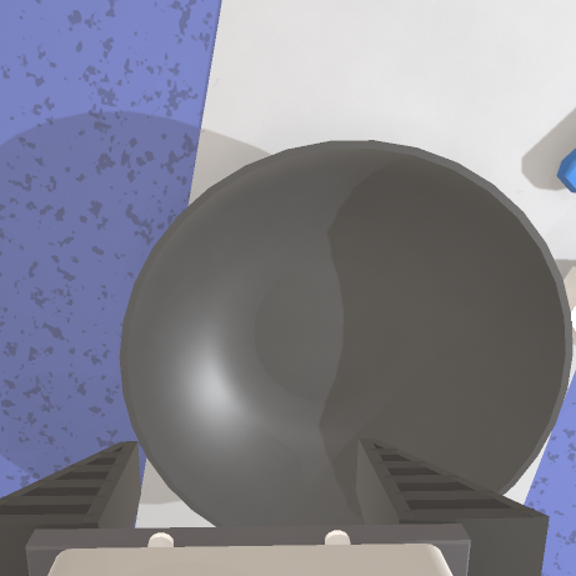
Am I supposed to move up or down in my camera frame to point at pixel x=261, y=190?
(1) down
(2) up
2
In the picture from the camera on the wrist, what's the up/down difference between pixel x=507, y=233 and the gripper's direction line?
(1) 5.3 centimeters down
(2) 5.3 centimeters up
2
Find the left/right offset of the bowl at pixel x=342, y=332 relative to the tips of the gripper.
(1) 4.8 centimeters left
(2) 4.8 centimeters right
2
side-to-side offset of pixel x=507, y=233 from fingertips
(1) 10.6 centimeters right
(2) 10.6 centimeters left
1
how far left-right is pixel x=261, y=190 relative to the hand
0.6 centimeters right
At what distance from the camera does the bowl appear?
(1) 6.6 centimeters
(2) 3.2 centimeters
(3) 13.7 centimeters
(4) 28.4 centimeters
4
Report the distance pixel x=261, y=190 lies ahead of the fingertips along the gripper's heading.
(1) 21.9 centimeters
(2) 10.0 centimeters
2
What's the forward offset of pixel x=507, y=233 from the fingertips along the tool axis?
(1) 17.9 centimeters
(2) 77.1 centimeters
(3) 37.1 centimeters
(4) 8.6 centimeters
4
